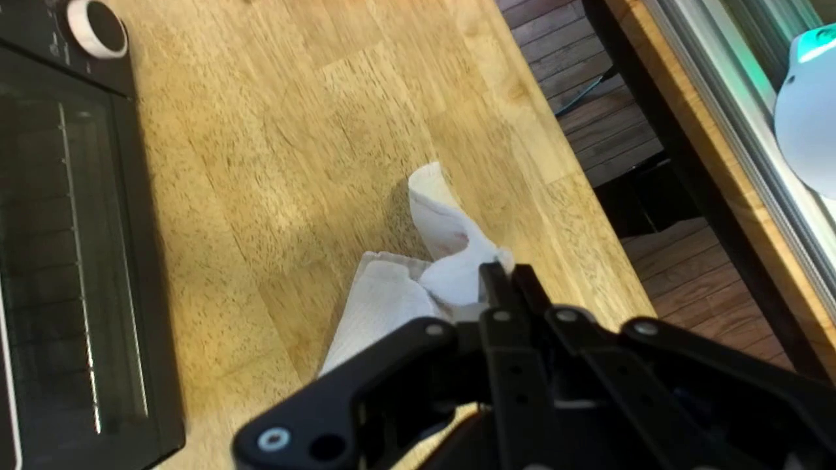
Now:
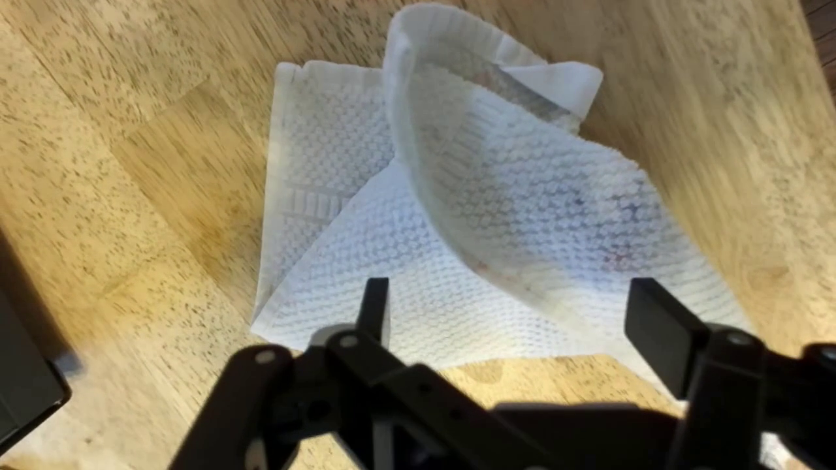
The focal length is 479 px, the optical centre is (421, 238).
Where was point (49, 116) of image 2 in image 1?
[229, 267]
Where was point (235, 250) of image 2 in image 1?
[315, 354]
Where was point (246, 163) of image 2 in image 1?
[335, 303]
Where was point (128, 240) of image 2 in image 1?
[250, 342]
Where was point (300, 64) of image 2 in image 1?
[376, 252]
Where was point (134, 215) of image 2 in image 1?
[259, 327]
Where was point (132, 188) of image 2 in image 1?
[264, 311]
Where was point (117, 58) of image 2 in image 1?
[278, 242]
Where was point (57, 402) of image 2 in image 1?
[179, 447]
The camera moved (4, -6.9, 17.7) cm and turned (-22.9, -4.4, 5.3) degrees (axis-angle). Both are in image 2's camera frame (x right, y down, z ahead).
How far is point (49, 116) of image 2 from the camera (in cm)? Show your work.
Same point in image 1: (229, 267)
Lens distortion: small
Corrected for the turn = (229, 267) rotated by (22.9, 4.4, -5.3) degrees = (257, 88)
Disparity in x = 257 - 49 = 208 px
Pixels from centre = 257 - 421 = -164 px
Depth = (focal length * move right - pixels from centre * move ahead) / disparity = (479 * 4 - (-164) * 17.7) / 208 = (1916 - (-2902.8)) / 208 = 4818.8 / 208 = 23.2 cm
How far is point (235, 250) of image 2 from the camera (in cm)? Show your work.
Same point in image 1: (315, 354)
Lens distortion: small
Corrected for the turn = (315, 354) rotated by (22.9, 4.4, -5.3) degrees = (357, 167)
Disparity in x = 357 - 235 = 122 px
Pixels from centre = 357 - 421 = -64 px
Depth = (focal length * move right - pixels from centre * move ahead) / disparity = (479 * 4 - (-64) * 17.7) / 122 = (1916 - (-1132.8)) / 122 = 3048.8 / 122 = 25.0 cm
